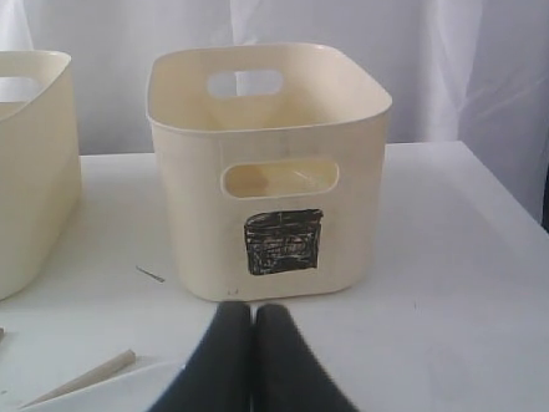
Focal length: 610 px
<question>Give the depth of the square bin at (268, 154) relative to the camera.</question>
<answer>The distance between the lens and the square bin at (268, 154) is 38.0 cm.</answer>
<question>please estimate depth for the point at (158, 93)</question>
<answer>The distance between the camera and the point at (158, 93) comes out to 51.9 cm.</answer>
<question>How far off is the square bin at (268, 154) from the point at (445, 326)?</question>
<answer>Taking depth into account, the point at (445, 326) and the square bin at (268, 154) are 17.6 cm apart.</answer>
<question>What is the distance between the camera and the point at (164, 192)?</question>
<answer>From the lens, the point at (164, 192) is about 42.7 cm away.</answer>
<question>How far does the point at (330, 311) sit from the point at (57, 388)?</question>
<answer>The distance from the point at (57, 388) to the point at (330, 311) is 19.1 cm.</answer>
